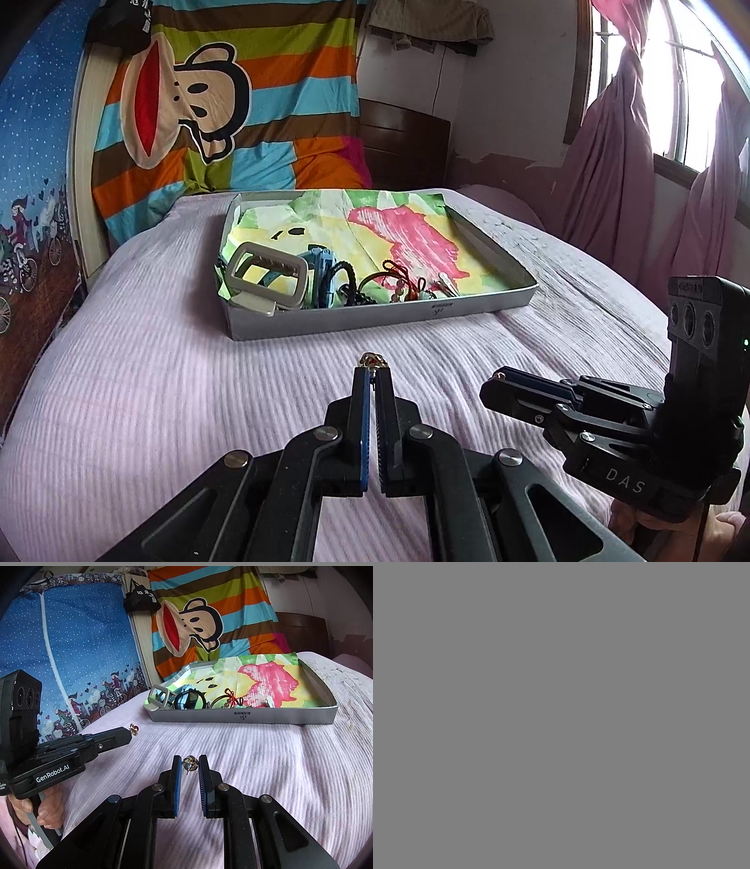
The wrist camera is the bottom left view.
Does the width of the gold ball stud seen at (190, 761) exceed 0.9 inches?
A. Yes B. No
B. No
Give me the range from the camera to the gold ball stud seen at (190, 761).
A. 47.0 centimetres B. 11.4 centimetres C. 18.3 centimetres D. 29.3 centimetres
B. 11.4 centimetres
